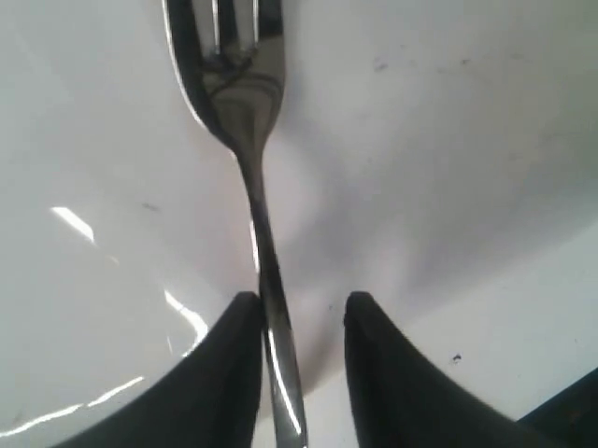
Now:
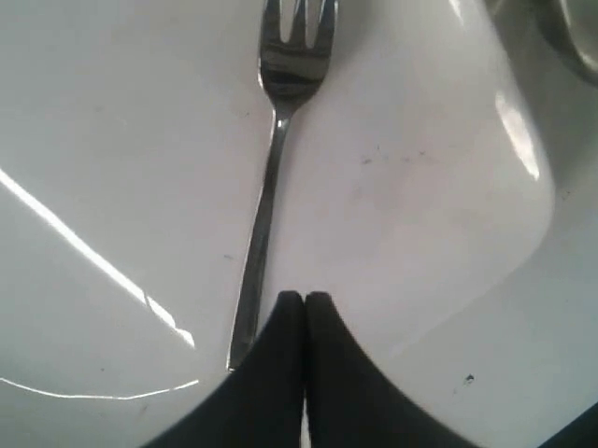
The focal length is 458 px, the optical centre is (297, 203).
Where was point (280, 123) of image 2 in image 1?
moved
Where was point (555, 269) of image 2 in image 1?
[584, 234]
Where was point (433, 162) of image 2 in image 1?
[476, 78]
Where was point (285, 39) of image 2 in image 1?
moved
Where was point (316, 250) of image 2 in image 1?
[291, 201]
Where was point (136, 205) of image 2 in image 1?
out of view
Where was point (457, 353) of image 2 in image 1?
[452, 333]
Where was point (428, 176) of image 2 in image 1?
[465, 99]
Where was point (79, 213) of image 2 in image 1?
out of view
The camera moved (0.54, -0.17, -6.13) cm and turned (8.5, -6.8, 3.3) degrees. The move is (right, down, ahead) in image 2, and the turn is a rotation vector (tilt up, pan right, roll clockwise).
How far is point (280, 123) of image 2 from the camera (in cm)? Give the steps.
Match in image 1: it moved, so can't triangulate
Estimated depth ≈ 15.6 cm
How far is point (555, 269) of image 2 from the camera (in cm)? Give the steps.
Match in image 1: (584, 234)
Lens distortion: small
Corrected for the turn = (584, 234) rotated by (-8.5, 6.8, -3.3) degrees = (677, 289)
Disparity in x = 677 - 555 = 122 px
Pixels from centre = 677 - 297 = 380 px
Depth = (focal length * move right - pixels from centre * move ahead) / disparity = (458 * 0.54 - 380 * (-6.13)) / 122 = (247.32 - (-2329.4)) / 122 = 2576.72 / 122 = 21.1 cm
